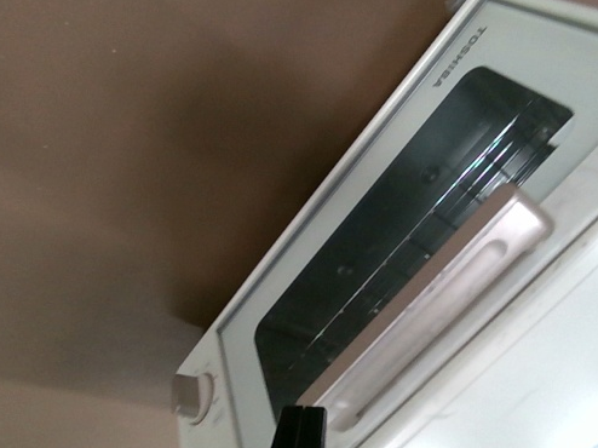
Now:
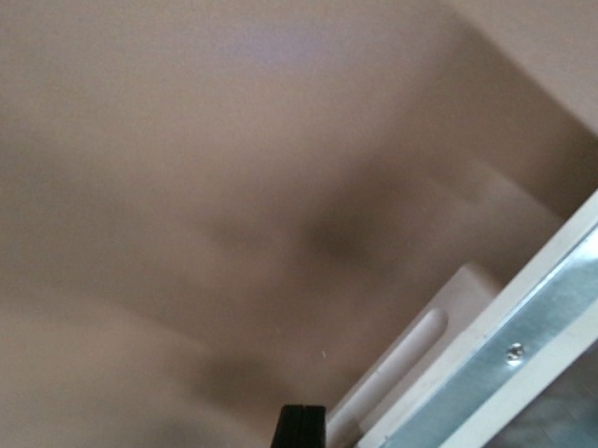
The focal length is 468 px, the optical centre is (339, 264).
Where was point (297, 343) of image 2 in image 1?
[87, 43]
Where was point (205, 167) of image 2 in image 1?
out of view
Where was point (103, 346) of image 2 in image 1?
out of view
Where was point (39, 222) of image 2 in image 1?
out of view
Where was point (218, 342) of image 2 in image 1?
[10, 36]
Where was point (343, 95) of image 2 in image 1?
out of view
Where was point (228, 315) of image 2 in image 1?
[13, 7]
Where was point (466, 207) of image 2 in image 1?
out of view
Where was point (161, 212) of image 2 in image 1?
out of view
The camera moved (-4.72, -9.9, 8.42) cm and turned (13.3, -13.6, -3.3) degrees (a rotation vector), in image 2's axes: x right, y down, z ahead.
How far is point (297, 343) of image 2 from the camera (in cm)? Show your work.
Same point in image 1: (87, 43)
Lens distortion: small
Without the rotation = (87, 43) rotated by (-13.3, 13.6, 3.3) degrees = (237, 169)
Shift in y = 169 - 343 = -174 px
Pixels from centre = 169 - 264 = -95 px
Depth = (focal length * move down - pixels from centre * move ahead) / shift = (468 * (-9.9) - (-95) * 8.42) / (-174) = (-4633.2 - (-799.9)) / (-174) = -3833.3 / (-174) = 22.0 cm
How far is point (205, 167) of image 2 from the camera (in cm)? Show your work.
Same point in image 1: out of view, so can't triangulate
Depth ~ 17.7 cm
